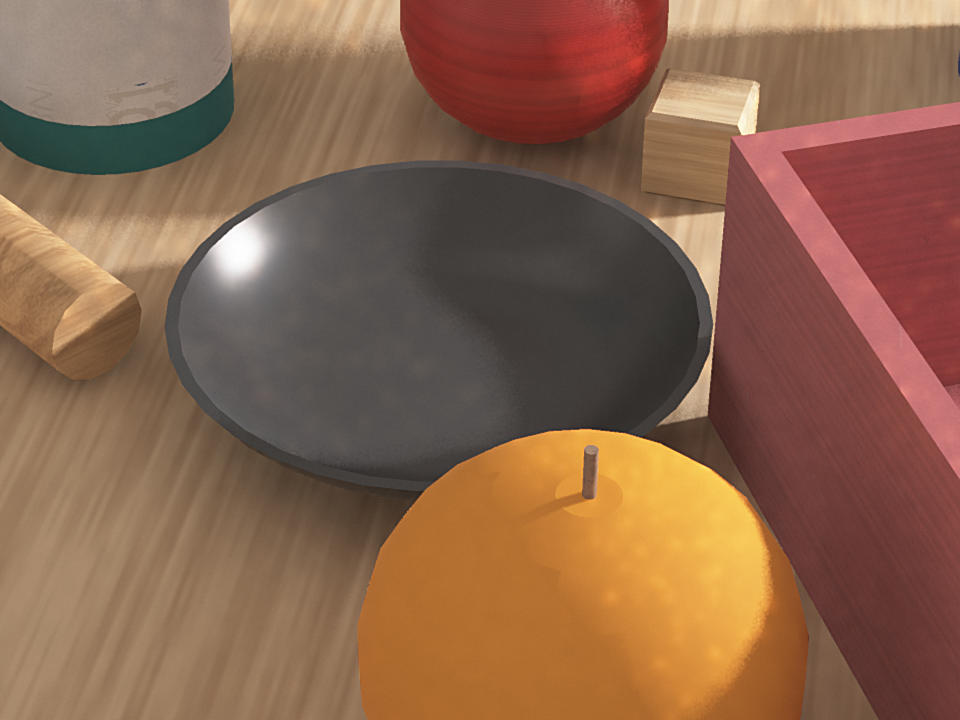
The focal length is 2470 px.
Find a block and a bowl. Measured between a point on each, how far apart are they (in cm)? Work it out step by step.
Block: pixel (695, 133), depth ≈ 61.3 cm
Bowl: pixel (433, 320), depth ≈ 58.0 cm
Offset across the image ≈ 8.0 cm
Depth offset = 61.3 − 58.0 = 3.3 cm
Straight-line distance = √(offset across the image² + depth offset²) = √(8.0² + 3.3²) = 8.7 cm
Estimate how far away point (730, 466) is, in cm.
54.6
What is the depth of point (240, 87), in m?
0.668
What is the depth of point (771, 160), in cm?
50.6
